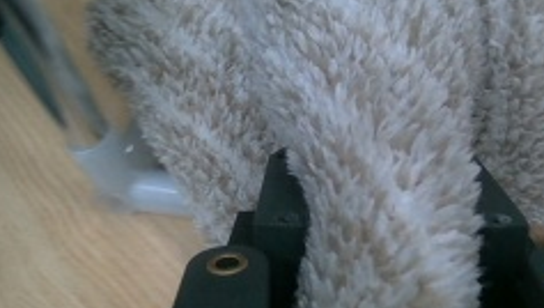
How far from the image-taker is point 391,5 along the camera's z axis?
0.299 feet

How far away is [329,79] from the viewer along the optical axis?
0.289 ft

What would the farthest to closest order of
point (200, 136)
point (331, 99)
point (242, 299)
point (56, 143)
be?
1. point (56, 143)
2. point (200, 136)
3. point (331, 99)
4. point (242, 299)

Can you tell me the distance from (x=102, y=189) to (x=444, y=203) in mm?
97

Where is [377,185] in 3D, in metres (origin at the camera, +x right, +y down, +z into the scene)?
(0.017, 0.005, 0.078)

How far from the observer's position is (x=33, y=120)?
0.540 feet

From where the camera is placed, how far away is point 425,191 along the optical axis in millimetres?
77

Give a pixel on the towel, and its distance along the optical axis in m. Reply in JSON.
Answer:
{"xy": [384, 56], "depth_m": 0.088}

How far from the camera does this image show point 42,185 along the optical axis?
0.149 meters

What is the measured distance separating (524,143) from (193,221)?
74 millimetres

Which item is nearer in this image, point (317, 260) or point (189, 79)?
point (317, 260)

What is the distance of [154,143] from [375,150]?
5.4 cm

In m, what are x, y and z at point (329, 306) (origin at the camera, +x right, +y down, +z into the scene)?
(0.008, 0.022, 0.072)

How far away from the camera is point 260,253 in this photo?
0.075m

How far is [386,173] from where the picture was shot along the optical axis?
3.11 inches

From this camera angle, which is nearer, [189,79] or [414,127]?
[414,127]

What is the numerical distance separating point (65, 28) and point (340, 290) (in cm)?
15.8

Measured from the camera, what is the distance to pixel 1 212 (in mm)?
146
